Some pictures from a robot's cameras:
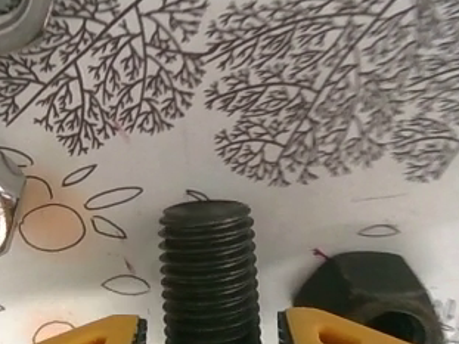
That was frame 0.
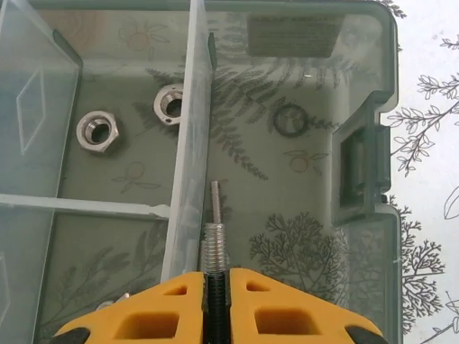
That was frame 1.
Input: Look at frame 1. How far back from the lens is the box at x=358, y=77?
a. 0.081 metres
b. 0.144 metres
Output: b
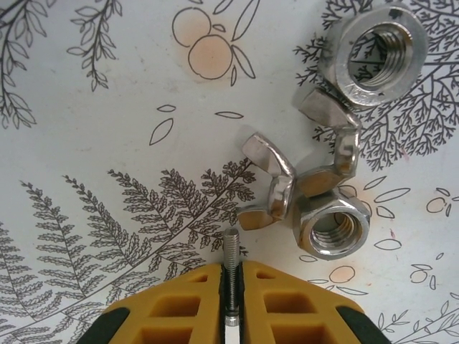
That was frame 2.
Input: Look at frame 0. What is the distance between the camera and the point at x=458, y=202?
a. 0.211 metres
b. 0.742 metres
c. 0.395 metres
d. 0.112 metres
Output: d
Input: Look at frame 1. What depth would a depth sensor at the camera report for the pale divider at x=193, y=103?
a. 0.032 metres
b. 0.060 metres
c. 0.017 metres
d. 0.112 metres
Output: d
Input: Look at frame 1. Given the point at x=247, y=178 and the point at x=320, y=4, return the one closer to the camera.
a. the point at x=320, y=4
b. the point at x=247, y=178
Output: a
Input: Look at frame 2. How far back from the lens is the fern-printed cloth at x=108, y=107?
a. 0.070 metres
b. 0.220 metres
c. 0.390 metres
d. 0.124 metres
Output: a
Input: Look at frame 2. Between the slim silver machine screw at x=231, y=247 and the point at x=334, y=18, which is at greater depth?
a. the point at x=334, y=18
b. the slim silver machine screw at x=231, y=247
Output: b
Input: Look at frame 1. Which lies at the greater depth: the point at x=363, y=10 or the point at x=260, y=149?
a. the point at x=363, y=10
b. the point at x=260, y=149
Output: b
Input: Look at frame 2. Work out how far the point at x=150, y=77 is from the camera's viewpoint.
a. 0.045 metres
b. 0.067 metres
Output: b
